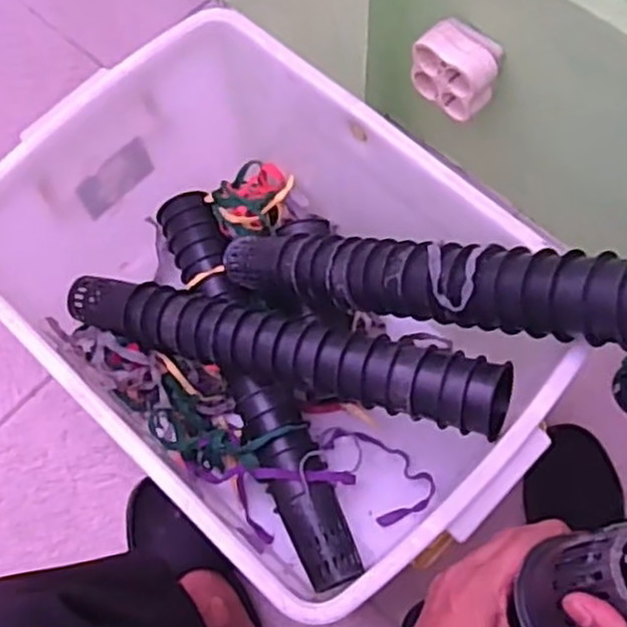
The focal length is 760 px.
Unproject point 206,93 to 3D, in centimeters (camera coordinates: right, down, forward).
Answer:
(-12.2, -24.9, 87.8)

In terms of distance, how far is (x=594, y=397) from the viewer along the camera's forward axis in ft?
3.103

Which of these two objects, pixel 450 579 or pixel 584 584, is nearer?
pixel 584 584

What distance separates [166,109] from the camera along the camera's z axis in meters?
0.866

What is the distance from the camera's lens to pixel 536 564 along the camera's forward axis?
17.39 inches

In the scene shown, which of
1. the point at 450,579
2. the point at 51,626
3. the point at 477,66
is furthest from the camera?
the point at 477,66

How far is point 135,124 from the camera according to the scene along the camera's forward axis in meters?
0.858

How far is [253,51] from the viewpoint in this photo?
2.662 ft

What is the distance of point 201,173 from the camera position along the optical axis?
3.186 ft

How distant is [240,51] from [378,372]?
0.374m

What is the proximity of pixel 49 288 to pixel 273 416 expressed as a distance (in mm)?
299

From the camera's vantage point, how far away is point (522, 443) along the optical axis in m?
0.636

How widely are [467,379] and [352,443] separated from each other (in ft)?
0.793

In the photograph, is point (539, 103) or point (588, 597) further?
point (539, 103)

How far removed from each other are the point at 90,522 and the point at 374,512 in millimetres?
342

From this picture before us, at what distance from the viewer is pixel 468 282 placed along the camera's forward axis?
67.2cm

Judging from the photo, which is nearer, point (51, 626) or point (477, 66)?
point (51, 626)

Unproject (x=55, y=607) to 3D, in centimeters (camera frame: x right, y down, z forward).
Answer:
(-14.7, 16.8, 42.3)

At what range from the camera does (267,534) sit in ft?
2.841

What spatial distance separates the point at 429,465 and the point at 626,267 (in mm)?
379

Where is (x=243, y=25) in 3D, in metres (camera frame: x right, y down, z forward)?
(-0.073, -0.297, 0.804)

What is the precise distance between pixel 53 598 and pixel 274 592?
0.671 ft

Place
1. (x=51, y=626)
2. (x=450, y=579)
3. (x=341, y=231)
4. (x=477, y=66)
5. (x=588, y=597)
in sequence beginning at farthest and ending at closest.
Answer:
1. (x=341, y=231)
2. (x=477, y=66)
3. (x=450, y=579)
4. (x=51, y=626)
5. (x=588, y=597)
